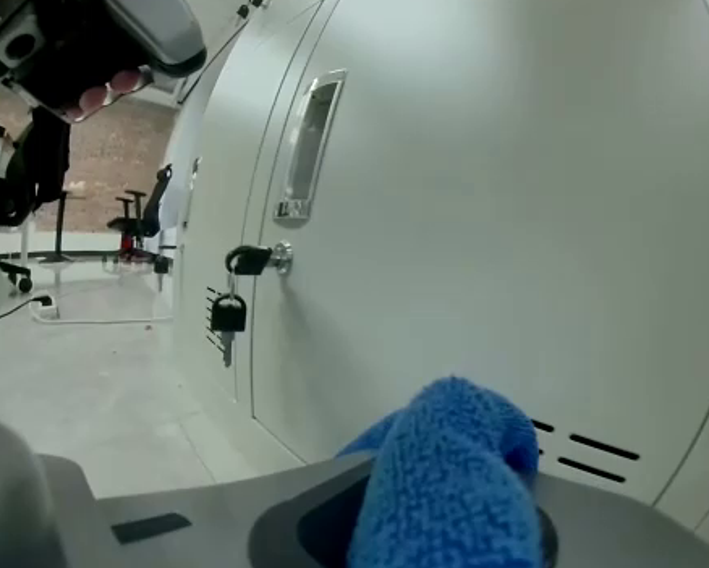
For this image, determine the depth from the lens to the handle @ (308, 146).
15.4 centimetres
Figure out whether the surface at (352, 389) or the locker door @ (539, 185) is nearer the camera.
The locker door @ (539, 185)
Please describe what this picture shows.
The image shows a gripper holding a blue cloth near a white metal cabinet with keys hanging from its lock, with office chairs and a brick wall in the background.
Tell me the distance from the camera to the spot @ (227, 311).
14.4 centimetres
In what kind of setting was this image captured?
An indoor office-like room
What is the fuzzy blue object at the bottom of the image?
A blue cloth
